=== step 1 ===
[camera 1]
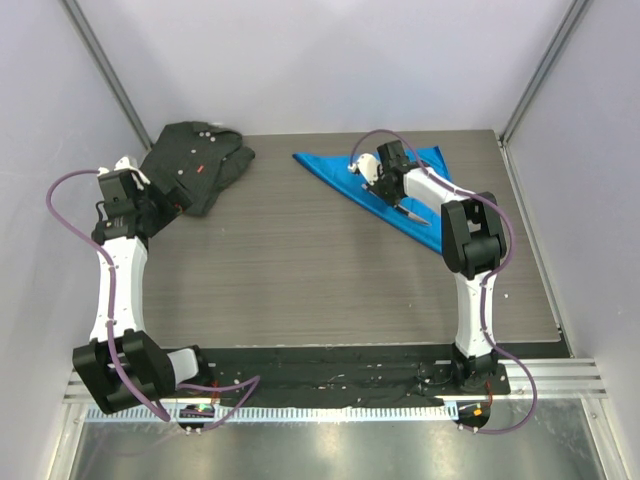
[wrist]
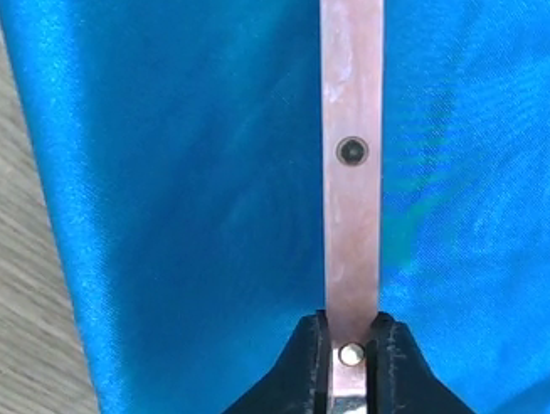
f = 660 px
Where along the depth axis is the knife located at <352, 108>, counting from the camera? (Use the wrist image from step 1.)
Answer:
Approximately 12.8 cm.
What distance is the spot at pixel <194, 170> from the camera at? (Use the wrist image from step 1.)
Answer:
Approximately 13.9 cm.
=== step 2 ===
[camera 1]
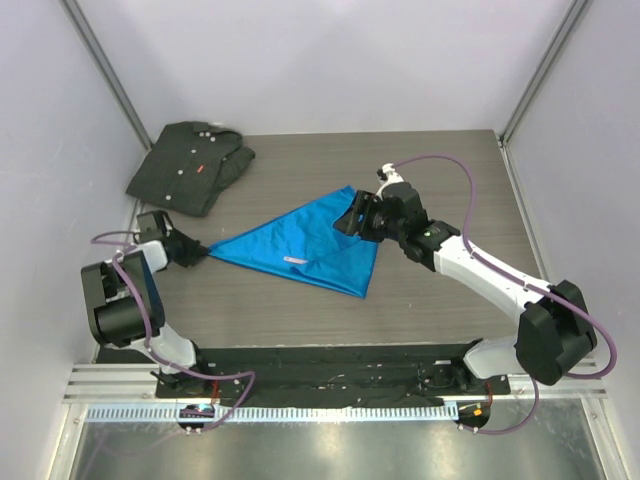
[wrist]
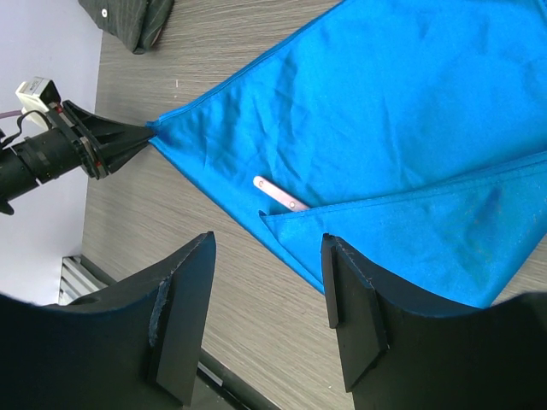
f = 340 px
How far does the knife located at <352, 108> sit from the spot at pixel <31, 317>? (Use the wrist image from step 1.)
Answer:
Approximately 8.2 cm.
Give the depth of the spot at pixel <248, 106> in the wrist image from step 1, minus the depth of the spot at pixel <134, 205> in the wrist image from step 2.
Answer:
-39.4 cm.
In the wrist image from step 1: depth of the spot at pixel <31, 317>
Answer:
Approximately 14.8 cm.
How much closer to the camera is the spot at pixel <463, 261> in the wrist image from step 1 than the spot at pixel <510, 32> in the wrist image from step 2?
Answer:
6.4 cm.
